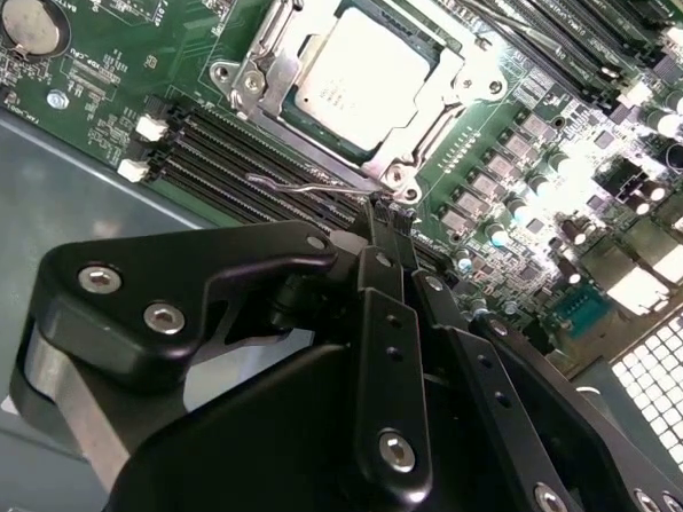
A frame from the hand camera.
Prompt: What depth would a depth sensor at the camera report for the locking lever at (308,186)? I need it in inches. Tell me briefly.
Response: Looks like 7.9 in.

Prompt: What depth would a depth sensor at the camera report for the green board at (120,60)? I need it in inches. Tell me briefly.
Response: Looks like 7.0 in.

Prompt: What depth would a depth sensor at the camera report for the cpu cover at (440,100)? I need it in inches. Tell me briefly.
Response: Looks like 7.0 in.

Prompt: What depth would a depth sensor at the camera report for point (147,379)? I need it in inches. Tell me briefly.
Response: Looks like 2.7 in.

